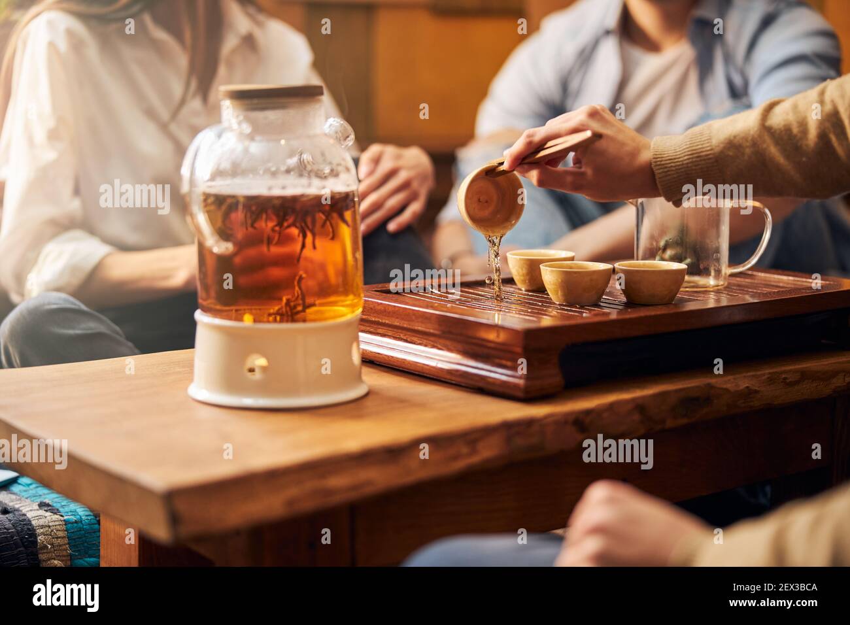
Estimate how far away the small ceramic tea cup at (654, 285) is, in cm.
127.1
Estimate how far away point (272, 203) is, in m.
1.094
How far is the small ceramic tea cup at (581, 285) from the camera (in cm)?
126.2
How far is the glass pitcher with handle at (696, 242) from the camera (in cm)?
147.1
